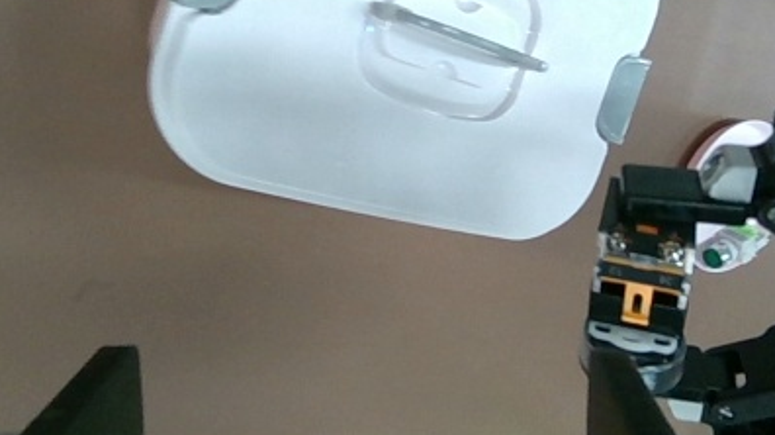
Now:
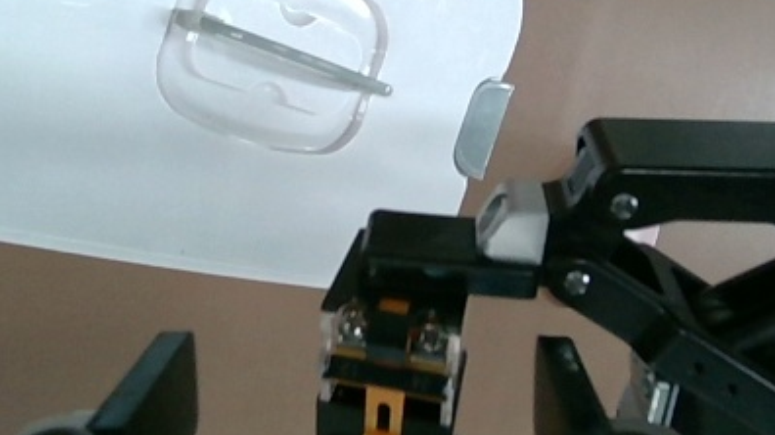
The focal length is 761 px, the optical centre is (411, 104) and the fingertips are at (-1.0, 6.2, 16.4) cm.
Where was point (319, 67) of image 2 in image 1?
[487, 47]
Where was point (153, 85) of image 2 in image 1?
[355, 65]
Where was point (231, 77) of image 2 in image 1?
[414, 57]
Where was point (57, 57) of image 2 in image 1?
[286, 44]
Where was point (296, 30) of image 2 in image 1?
[466, 16]
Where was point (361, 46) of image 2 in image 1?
[518, 28]
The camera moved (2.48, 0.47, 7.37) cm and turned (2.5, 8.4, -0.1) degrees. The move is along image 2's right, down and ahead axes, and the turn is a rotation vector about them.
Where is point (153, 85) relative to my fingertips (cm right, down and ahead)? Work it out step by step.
Match in image 1: (355, 65)
Lens distortion: small
Without the rotation = (355, 65) rotated by (-2.5, -8.4, 0.1) degrees = (241, 98)
Disparity in x = 241 - 153 = 88 px
Pixels from centre = 241 - 411 = -170 px
Depth = (focal length * move right - pixels from centre * move ahead) / disparity = (761 * 2.48 - (-170) * 7.37) / 88 = (1887.28 - (-1252.9)) / 88 = 3140.18 / 88 = 35.7 cm
Right of the camera = (x - centre x) * depth / focal length = (153 - 411) * 35.7 / 761 = -12.1 cm
Down from the camera = (y - centre y) * depth / focal length = (85 - 104) * 35.7 / 761 = -0.9 cm
From the fingertips = (right, down, depth) - fingertips = (-12.1, -0.9, 35.7) - (-1.0, 6.2, 16.4) = (-11.1, -7.1, 19.3) cm
Would closing now pinch that exact spot? no
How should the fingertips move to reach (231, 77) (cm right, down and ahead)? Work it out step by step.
Match in image 1: (414, 57)
Lens distortion: small
Without the rotation = (414, 57) rotated by (-2.5, -8.4, 0.1) degrees = (302, 90)
Disparity in x = 302 - 231 = 71 px
Pixels from centre = 302 - 411 = -109 px
Depth = (focal length * move right - pixels from centre * move ahead) / disparity = (761 * 2.48 - (-109) * 7.37) / 71 = (1887.28 - (-803.33)) / 71 = 2690.61 / 71 = 37.9 cm
Right of the camera = (x - centre x) * depth / focal length = (231 - 411) * 37.9 / 761 = -9.0 cm
Down from the camera = (y - centre y) * depth / focal length = (77 - 104) * 37.9 / 761 = -1.3 cm
From the fingertips = (right, down, depth) - fingertips = (-9.0, -1.3, 37.9) - (-1.0, 6.2, 16.4) = (-8.0, -7.5, 21.5) cm
Would closing now pinch that exact spot? no
